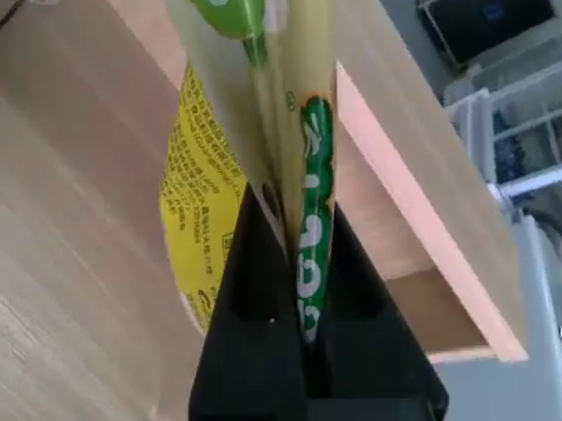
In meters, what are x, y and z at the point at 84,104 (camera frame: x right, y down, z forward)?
(-0.197, -0.107, 0.434)

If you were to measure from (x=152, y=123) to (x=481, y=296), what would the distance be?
380 millimetres

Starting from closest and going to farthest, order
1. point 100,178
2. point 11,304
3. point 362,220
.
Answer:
point 11,304
point 100,178
point 362,220

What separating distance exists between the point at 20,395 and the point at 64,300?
0.079 m

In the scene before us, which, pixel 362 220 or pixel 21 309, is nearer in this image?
pixel 21 309

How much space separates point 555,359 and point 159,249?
6.654 feet

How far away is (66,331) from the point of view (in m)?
0.364

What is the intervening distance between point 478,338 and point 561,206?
299.6 centimetres

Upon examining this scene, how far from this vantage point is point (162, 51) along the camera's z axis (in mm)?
507

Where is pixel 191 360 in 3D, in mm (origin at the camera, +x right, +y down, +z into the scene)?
(-91, 151, 449)

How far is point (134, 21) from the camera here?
498mm

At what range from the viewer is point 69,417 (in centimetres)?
34.8

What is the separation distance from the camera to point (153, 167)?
1.570 feet

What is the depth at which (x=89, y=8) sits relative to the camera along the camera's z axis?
1.532 ft

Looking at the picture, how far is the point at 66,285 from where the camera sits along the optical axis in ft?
1.228

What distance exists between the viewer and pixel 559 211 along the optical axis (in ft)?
9.970

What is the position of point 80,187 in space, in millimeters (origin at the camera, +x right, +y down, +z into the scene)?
(-188, -22, 407)

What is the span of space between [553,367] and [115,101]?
206.0 cm

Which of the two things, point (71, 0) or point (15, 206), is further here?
point (71, 0)

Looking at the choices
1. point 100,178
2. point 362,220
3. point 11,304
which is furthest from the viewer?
point 362,220

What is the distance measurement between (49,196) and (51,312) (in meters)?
0.101

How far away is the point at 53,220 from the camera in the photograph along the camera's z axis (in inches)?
14.95

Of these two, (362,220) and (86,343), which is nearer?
(86,343)
